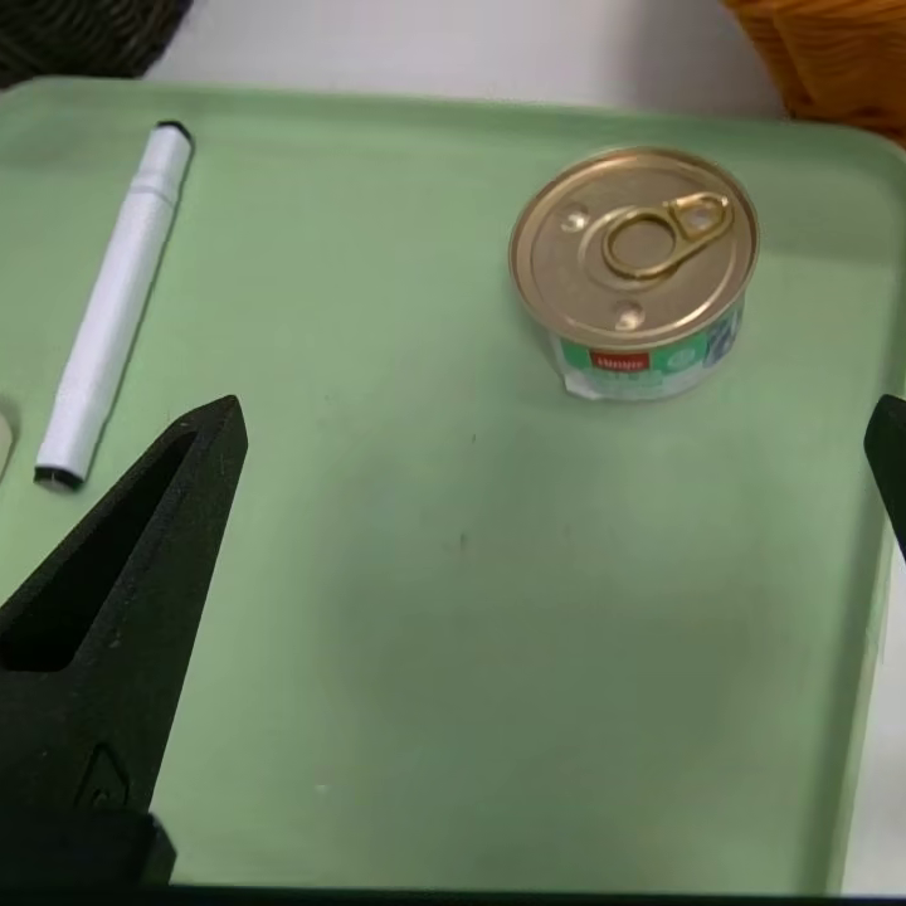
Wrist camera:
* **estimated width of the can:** 6 centimeters
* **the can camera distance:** 23 centimeters
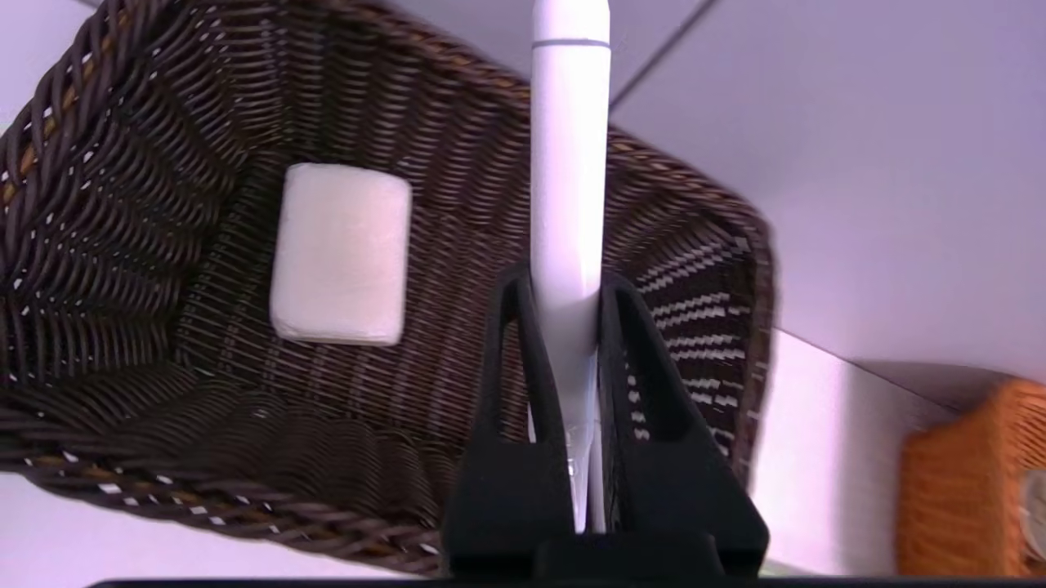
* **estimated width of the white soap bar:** 7 centimeters
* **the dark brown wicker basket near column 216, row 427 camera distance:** 20 centimeters
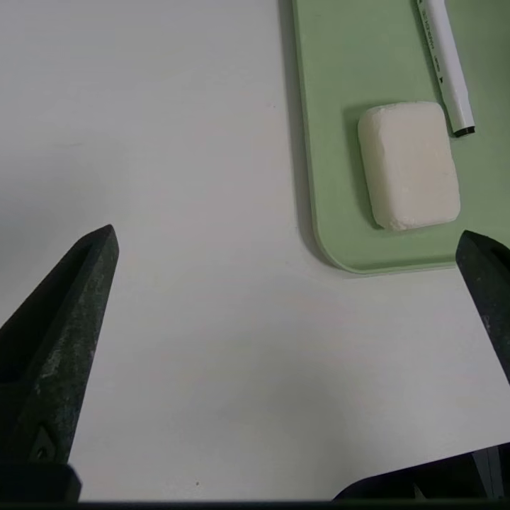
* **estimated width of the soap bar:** 6 centimeters
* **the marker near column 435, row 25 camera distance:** 34 centimeters
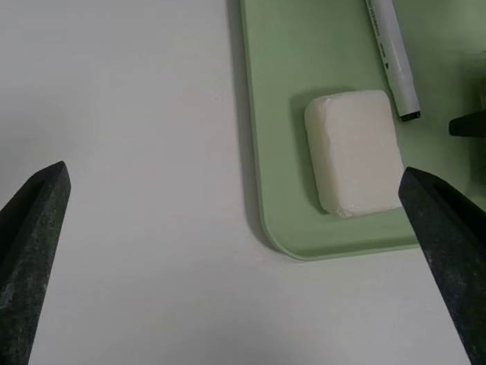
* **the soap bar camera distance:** 31 centimeters
